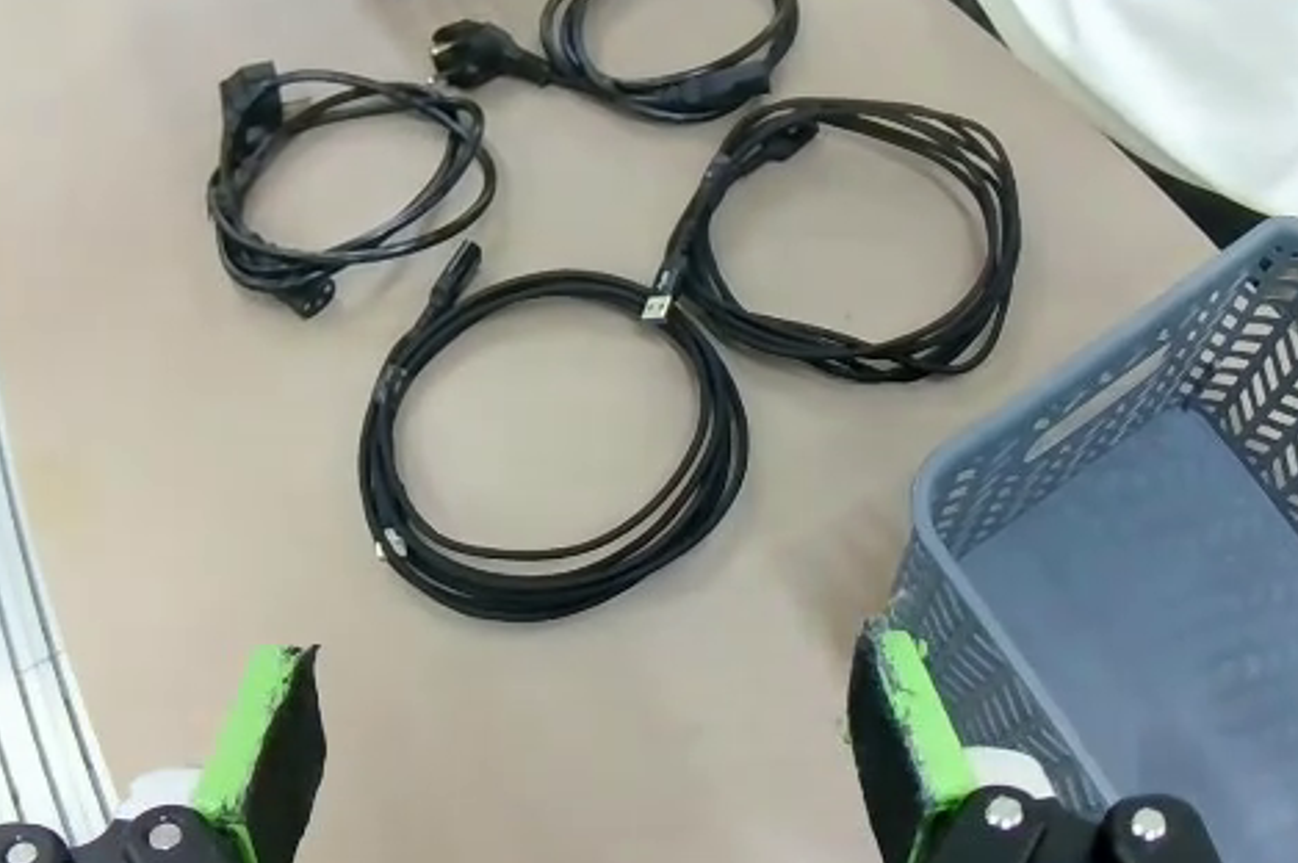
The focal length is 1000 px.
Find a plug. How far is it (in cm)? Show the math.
Location: (471, 51)
Endpoints: (430, 57), (527, 50)
Size in pixels = √((527 - 430)² + (57 - 50)²) = 97 px
True size ≈ 5.5 cm
Distance from the camera = focal length · true size / size in pixels = 1000 · 5.5 / 97 = 56.7 cm
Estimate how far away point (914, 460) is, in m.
0.420
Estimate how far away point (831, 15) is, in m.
0.570
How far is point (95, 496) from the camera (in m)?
0.442
